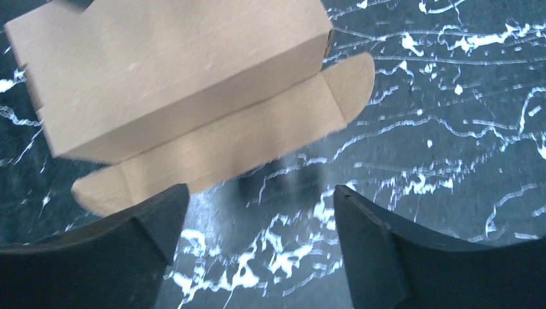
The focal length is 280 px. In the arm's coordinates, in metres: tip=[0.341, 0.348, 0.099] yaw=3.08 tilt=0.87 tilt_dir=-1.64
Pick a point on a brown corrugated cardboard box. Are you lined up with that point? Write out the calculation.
Brown corrugated cardboard box: pixel (145, 67)
Going straight down, the gripper lands at: (261, 179)
Gap right in the picture ~ -0.066 m
Gap up in the picture ~ 0.071 m
Picture right, in the arm's axes = (cos(yaw), sin(yaw)) = (cos(3.08), sin(3.08)) = (-0.998, 0.062)
Picture up, in the arm's axes = (-sin(yaw), cos(yaw)) = (-0.062, -0.998)
Move = gap right * picture right + gap up * picture up = -0.066 * (-0.998, 0.062) + 0.071 * (-0.062, -0.998) = (0.061, -0.075) m
Goal = tip + move = (0.341, 0.348) + (0.061, -0.075) = (0.402, 0.273) m
Length of the move = sqrt(0.061**2 + (-0.075)**2) = 0.097 m
Lined up (within 0.02 m)? 0.097 >= 0.02, so no
